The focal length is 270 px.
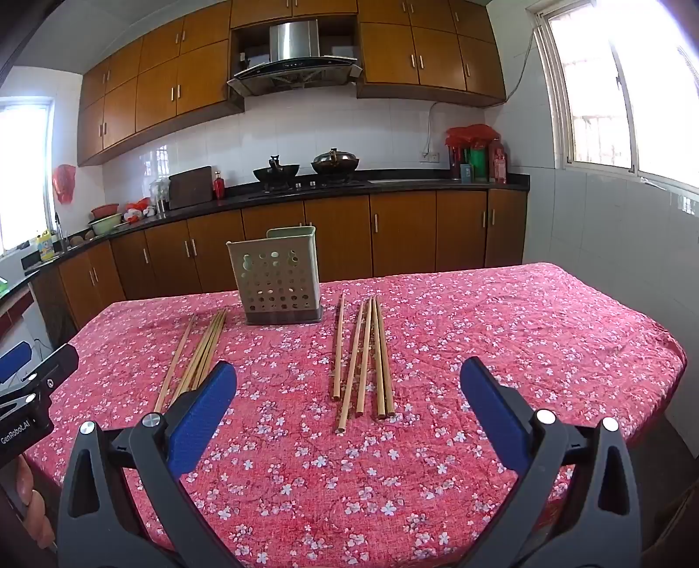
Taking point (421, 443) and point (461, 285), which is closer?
point (421, 443)

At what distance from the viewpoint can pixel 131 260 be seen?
1.45 m

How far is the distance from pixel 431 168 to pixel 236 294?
1924 mm

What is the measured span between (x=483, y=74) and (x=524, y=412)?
223.4 centimetres

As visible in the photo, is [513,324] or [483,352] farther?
[513,324]

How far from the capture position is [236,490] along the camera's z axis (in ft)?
0.53

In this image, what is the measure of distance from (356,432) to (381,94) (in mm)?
2084

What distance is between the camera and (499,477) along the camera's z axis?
0.15m

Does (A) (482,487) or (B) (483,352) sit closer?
(A) (482,487)

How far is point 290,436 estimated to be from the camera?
0.22 meters

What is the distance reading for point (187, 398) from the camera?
0.08 meters

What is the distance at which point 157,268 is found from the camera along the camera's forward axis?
1.49 metres

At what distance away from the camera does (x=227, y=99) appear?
133.3 centimetres

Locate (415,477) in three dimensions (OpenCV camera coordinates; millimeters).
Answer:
(54, 159, 174)

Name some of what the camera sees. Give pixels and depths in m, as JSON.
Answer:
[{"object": "holder", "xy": [277, 279], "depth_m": 0.389}]

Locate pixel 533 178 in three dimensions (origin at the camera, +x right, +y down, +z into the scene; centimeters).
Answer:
(126.4, -71.9, 142.8)

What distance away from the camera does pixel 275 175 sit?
5.018ft

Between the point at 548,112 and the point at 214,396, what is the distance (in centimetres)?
198.8
